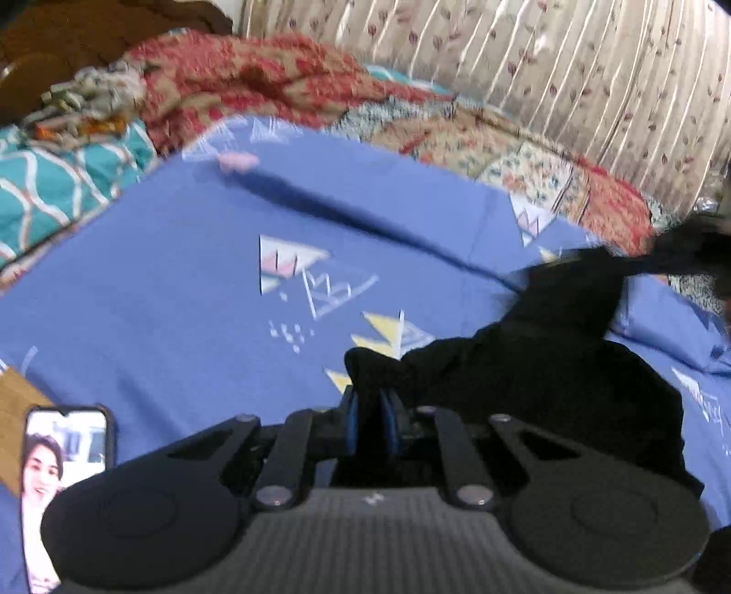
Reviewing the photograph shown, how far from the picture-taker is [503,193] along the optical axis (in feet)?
1.515

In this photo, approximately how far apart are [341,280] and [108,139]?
43.9cm

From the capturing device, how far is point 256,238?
1.182ft

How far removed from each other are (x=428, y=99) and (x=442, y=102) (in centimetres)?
4.1

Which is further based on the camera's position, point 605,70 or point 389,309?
point 605,70

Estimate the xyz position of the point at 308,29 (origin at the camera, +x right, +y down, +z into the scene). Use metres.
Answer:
(-0.232, -0.999, 0.871)

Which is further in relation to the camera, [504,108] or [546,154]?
[504,108]

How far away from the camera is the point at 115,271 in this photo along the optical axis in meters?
0.262

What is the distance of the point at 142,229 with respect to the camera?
32.2 centimetres

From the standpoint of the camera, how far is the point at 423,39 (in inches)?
33.36

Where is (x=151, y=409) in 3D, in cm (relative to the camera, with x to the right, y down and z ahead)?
(-14.3, 6.2, 17.9)

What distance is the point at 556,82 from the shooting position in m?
0.835

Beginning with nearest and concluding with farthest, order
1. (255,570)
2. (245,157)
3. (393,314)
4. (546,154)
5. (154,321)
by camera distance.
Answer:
(255,570) → (154,321) → (393,314) → (245,157) → (546,154)

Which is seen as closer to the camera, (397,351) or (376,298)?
(397,351)

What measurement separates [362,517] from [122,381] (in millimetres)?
218

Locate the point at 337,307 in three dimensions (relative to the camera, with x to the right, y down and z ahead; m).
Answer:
(-0.032, -0.006, 0.299)

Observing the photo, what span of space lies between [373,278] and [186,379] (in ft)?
0.678

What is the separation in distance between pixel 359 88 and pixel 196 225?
458mm

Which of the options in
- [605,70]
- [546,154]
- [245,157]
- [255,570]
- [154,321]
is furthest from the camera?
[605,70]

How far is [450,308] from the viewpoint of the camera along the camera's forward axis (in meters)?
0.340

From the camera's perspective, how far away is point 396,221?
0.419 metres

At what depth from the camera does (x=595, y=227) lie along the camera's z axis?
0.460 metres

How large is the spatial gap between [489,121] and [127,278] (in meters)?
0.886
